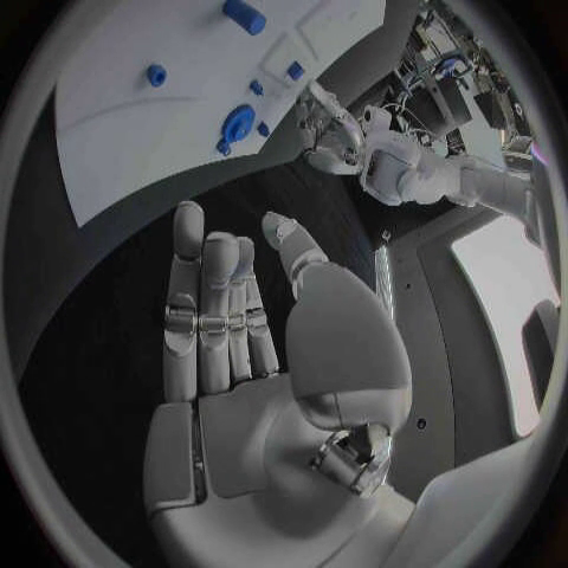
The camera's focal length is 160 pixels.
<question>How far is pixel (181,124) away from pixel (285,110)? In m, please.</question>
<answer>approximately 0.246 m</answer>
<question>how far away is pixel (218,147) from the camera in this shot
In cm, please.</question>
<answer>approximately 21.7 cm</answer>
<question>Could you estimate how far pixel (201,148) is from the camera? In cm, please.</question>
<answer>approximately 19.4 cm</answer>
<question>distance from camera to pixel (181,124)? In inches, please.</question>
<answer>approximately 5.1 in</answer>
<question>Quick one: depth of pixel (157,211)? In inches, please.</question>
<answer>approximately 9.2 in</answer>
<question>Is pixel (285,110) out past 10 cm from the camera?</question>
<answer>yes</answer>
